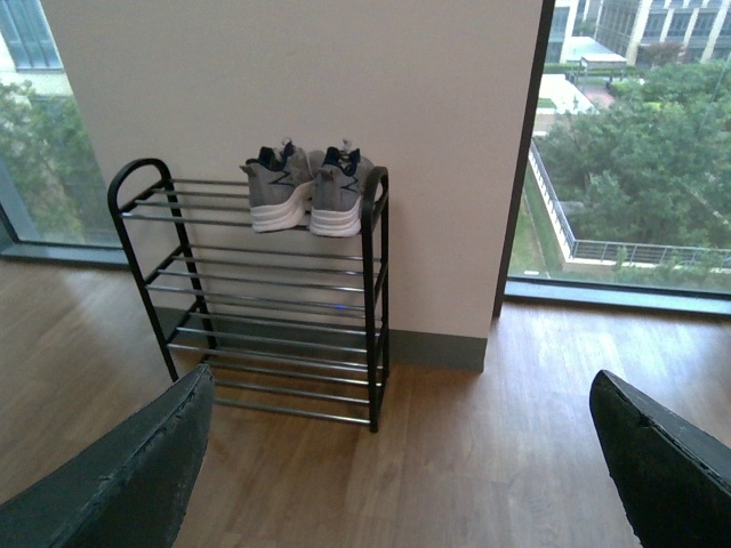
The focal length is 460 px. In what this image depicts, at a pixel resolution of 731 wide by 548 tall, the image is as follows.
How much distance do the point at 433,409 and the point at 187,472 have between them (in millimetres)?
1028

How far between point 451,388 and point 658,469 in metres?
1.070

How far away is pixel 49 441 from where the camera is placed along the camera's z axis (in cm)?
103.2

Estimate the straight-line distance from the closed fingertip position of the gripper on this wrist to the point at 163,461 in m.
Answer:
0.049

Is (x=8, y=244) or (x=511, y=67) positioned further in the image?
(x=8, y=244)

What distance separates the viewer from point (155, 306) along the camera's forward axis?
46.53 inches

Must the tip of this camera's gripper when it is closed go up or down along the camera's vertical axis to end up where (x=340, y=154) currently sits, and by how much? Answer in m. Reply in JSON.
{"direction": "up", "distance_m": 0.219}

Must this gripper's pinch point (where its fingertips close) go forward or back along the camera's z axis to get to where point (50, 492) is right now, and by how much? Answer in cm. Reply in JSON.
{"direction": "back", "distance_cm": 3.7}

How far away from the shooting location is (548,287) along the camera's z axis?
1.378 meters

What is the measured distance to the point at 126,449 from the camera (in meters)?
0.071

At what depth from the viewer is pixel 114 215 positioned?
0.854 meters

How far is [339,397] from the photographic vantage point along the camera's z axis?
1078 mm

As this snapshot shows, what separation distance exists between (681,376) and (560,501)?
0.510 metres

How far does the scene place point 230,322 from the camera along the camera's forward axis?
1.136 meters

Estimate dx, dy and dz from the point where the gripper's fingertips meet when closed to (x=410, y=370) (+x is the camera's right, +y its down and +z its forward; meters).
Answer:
(0.107, 0.211, 1.067)

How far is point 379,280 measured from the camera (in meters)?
0.905

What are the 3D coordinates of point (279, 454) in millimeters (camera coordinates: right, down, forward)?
(-184, 374, 965)

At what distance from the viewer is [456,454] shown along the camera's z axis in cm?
95.6

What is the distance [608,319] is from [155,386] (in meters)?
1.263

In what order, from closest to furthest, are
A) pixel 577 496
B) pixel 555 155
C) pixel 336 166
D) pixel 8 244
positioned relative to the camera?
pixel 336 166 → pixel 577 496 → pixel 555 155 → pixel 8 244

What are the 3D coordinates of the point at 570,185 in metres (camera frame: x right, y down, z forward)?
(0.545, -0.251, 1.206)

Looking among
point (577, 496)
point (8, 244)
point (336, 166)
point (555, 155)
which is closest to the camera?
point (336, 166)

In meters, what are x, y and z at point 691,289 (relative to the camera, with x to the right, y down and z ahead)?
(0.943, 0.029, 1.304)

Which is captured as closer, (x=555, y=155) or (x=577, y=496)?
(x=577, y=496)

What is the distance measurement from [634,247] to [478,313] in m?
0.592

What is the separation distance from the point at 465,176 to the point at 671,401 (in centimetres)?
73.7
